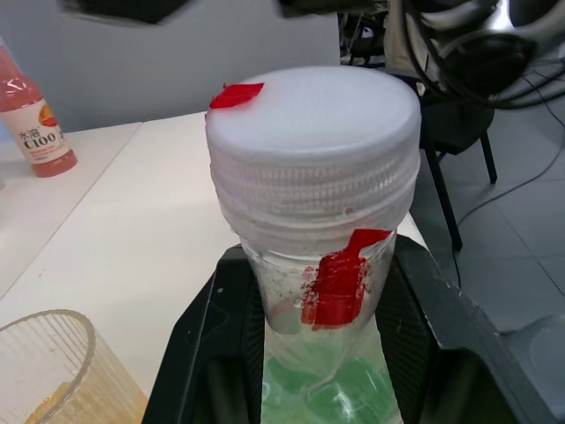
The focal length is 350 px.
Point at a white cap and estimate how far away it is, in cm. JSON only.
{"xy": [332, 137], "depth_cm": 5.4}
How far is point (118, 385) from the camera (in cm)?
15.9
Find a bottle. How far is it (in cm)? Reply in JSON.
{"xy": [30, 121], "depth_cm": 48.2}
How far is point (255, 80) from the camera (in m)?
0.072
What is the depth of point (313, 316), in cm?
6.9
